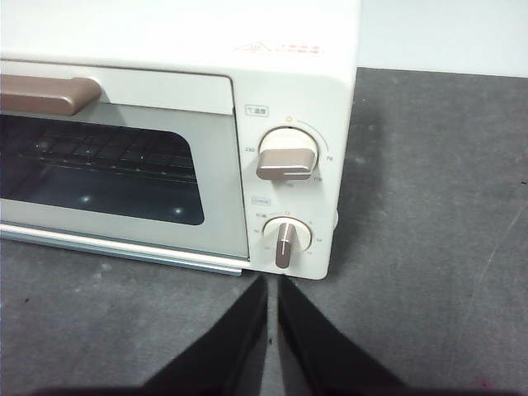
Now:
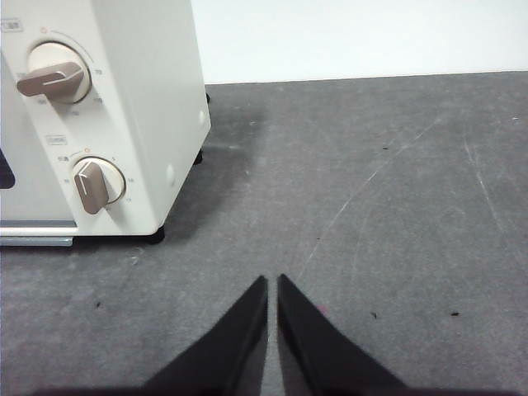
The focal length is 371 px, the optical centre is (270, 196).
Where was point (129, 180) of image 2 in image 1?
[317, 239]
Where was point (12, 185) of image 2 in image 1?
[200, 223]
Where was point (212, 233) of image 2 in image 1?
[360, 272]
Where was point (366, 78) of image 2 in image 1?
[488, 76]
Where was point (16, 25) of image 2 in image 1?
[263, 111]
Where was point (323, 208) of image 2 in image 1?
[469, 256]
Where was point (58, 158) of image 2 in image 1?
[257, 214]
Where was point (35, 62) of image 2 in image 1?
[270, 142]
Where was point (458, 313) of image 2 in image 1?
out of view
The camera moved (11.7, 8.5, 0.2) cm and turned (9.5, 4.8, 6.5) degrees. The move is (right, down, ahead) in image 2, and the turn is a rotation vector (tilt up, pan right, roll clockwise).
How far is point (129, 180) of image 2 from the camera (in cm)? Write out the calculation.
Same point in image 1: (317, 239)
Lens distortion: small
Corrected for the turn = (317, 239) rotated by (-9.5, -4.8, -6.5) degrees = (295, 298)
Parallax in x = 295 - 129 = 166 px
Pixels from centre = 295 - 270 = 25 px
Depth = (focal length × move right - pixels from centre × move ahead) / parallax = (371 × 11.7 - 25 × 0.2) / 166 = (4340.7 - 5) / 166 = 4335.7 / 166 = 26.1 cm
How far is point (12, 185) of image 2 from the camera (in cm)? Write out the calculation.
Same point in image 1: (200, 223)
Lens distortion: small
Corrected for the turn = (200, 223) rotated by (-9.5, -4.8, -6.5) degrees = (172, 297)
Parallax in x = 172 - 12 = 160 px
Pixels from centre = 172 - 270 = -98 px
Depth = (focal length × move right - pixels from centre × move ahead) / parallax = (371 × 11.7 - (-98) × 0.2) / 160 = (4340.7 - (-19.6)) / 160 = 4360.3 / 160 = 27.3 cm
